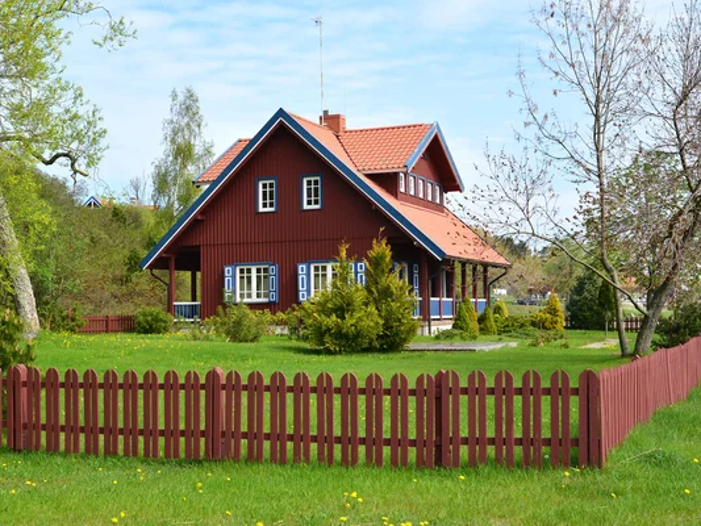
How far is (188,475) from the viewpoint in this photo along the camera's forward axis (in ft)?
29.4

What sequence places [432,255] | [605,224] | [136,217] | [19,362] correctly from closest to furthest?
[19,362]
[605,224]
[432,255]
[136,217]

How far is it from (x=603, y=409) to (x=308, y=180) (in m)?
25.5

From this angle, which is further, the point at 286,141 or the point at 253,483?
the point at 286,141

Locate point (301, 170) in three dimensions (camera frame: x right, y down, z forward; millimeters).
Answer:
(-1737, -3311, 33574)

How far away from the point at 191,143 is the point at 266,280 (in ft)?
81.8

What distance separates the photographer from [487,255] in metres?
36.5

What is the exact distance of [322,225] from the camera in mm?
33226

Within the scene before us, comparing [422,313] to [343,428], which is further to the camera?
[422,313]

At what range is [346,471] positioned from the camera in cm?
891

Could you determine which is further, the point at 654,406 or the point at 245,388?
the point at 654,406

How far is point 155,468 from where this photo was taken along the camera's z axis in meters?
9.48

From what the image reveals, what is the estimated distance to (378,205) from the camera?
1229 inches

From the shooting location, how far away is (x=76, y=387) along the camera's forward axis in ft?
33.7

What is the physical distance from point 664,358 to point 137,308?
34.6 m

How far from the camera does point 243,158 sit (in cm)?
3356

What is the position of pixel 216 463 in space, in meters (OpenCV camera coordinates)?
(-1.37, 2.04, 9.58)

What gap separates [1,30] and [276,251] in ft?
61.8

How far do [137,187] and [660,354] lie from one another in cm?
6880

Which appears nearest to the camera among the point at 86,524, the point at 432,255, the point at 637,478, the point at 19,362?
the point at 86,524

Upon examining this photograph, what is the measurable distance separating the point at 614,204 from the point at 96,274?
29.1 m

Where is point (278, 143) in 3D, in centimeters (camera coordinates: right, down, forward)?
(-261, -430, 3395)

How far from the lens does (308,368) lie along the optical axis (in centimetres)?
1899
